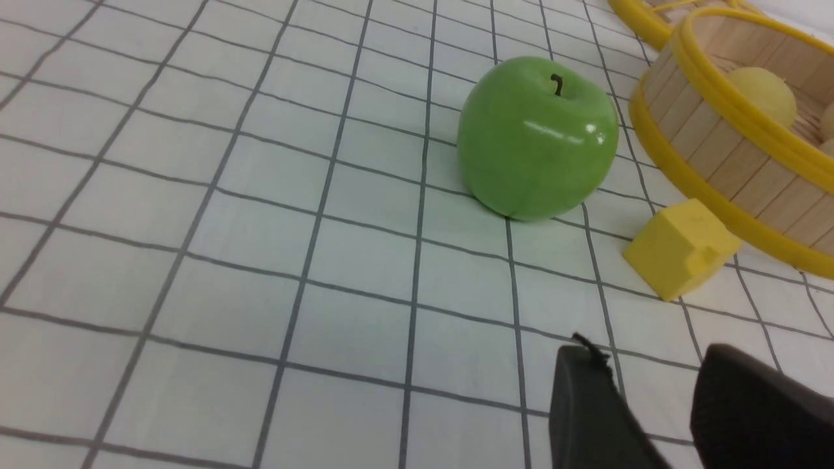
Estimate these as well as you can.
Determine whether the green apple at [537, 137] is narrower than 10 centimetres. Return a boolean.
True
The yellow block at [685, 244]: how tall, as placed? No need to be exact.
4 centimetres
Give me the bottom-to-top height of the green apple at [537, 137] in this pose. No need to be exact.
7 centimetres
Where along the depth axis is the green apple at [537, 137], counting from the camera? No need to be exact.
26 centimetres
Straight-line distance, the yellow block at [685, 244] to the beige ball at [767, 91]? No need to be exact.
16 centimetres
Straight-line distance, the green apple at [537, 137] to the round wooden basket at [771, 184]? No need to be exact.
17 centimetres
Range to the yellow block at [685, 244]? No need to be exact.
29 centimetres
